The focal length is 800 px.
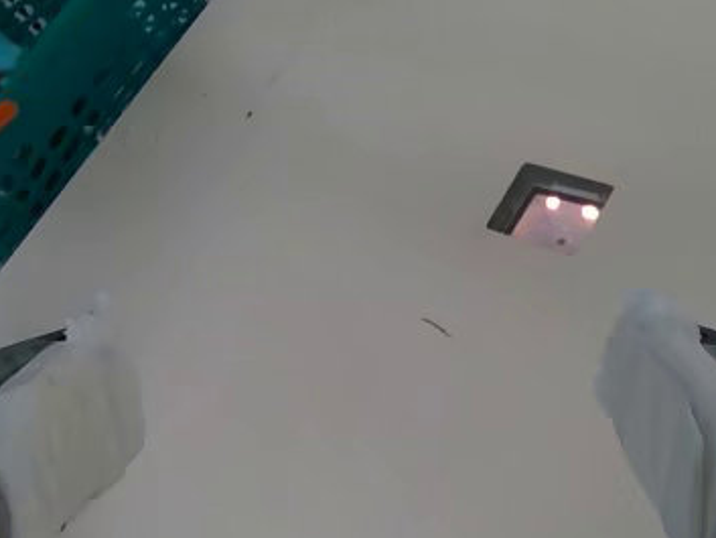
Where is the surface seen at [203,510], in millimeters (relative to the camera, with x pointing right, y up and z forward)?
(-89, -140, 457)

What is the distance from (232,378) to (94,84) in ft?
1.111

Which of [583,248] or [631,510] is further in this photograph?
[583,248]

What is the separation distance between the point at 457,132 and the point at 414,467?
0.224 metres

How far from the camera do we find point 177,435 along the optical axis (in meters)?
0.492

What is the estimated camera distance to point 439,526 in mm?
395

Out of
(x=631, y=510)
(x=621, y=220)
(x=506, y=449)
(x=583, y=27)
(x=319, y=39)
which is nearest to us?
(x=631, y=510)

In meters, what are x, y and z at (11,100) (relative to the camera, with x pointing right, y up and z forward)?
(-0.265, 0.128, 0.647)

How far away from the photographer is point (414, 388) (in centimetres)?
44.2

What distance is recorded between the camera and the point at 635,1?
0.522m

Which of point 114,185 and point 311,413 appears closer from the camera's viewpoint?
point 311,413

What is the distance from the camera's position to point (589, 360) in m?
0.409

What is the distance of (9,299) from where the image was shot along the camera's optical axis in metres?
0.624

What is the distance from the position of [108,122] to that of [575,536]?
54.9 cm

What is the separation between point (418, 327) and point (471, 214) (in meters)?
0.080

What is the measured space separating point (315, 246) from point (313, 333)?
65 mm

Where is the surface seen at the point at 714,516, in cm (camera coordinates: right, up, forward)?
(3.7, -2.5, 7.7)

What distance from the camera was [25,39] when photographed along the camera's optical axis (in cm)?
87.2

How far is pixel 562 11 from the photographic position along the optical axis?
543mm

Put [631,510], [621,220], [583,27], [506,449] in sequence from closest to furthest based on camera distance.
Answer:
[631,510] < [506,449] < [621,220] < [583,27]

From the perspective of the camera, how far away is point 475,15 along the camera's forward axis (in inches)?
22.65

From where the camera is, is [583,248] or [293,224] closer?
[583,248]

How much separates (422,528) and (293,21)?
42.3 centimetres
